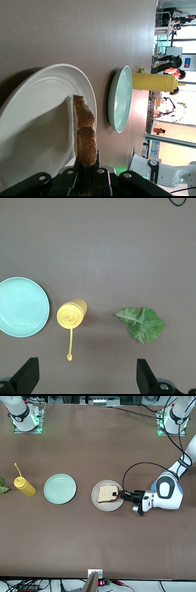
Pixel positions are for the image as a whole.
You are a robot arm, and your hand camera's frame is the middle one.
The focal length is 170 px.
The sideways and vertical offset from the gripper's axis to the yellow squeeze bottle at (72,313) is 5.4 cm to the left and 0.6 cm up.
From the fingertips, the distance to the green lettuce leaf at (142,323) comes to 41.7 cm.
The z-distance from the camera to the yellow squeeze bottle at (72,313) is 40.1 cm.
